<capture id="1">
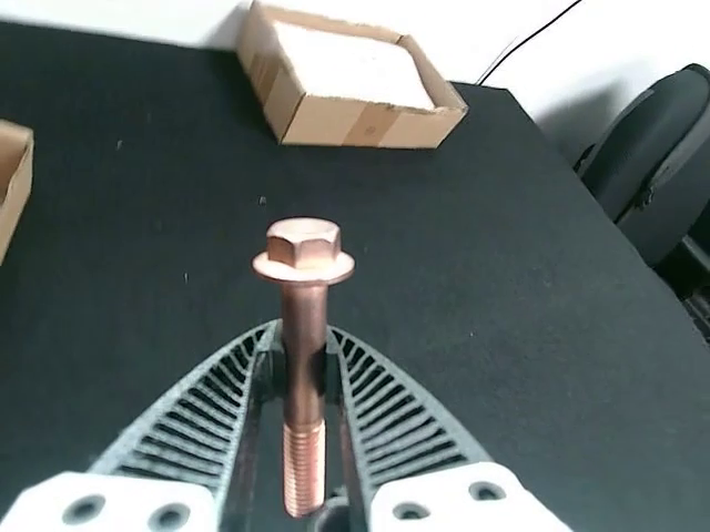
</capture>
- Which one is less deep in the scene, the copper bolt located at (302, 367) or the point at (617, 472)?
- It looks like the copper bolt located at (302, 367) is nearer.
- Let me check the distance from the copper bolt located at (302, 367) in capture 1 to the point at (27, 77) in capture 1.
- Around 12.1 inches.
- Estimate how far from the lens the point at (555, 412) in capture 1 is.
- About 14.6 inches from the camera.
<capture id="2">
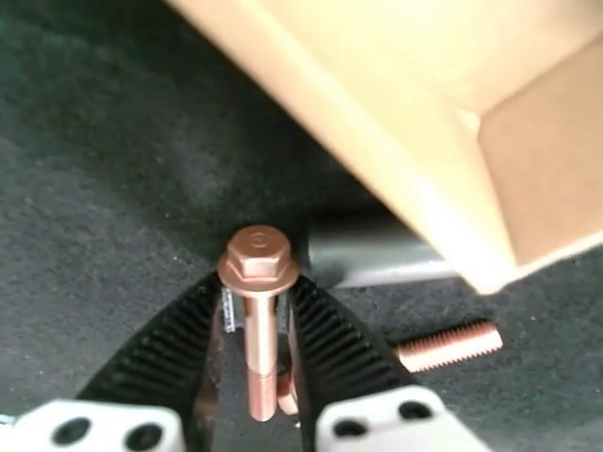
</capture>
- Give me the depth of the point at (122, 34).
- 3.4 inches.
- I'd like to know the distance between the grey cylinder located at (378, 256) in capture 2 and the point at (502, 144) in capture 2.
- 1.4 inches
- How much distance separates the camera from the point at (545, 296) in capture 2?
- That's 4.1 inches.
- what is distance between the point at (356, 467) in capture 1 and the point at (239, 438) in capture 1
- I'd say 0.8 inches.
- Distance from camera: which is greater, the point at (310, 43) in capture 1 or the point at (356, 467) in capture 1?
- The point at (310, 43) in capture 1 lies farther out.
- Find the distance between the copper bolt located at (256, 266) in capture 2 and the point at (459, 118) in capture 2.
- Around 2.1 inches, point to point.
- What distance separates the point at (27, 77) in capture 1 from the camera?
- I'd estimate 12.4 inches.
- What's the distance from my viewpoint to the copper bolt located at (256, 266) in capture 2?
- Around 3.9 inches.
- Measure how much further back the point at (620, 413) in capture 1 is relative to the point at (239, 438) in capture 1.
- Just about 12.6 inches.
